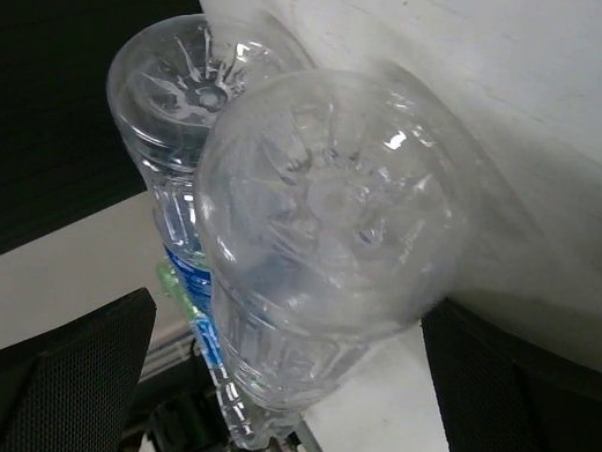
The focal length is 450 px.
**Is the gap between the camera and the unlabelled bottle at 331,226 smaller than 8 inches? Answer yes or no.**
yes

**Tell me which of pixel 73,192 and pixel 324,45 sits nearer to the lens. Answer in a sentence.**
Between pixel 324,45 and pixel 73,192, the nearer to the camera turns out to be pixel 324,45.

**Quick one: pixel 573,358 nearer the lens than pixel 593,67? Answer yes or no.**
no

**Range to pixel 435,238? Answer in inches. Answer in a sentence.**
The depth at pixel 435,238 is 4.6 inches.

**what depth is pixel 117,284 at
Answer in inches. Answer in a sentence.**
Pixel 117,284 appears at a camera distance of 35.3 inches.

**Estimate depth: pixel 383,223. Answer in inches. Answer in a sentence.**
The camera is separated from pixel 383,223 by 4.5 inches.

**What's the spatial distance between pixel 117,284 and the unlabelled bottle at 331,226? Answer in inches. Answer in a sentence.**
The 3D distance between pixel 117,284 and the unlabelled bottle at 331,226 comes to 34.5 inches.

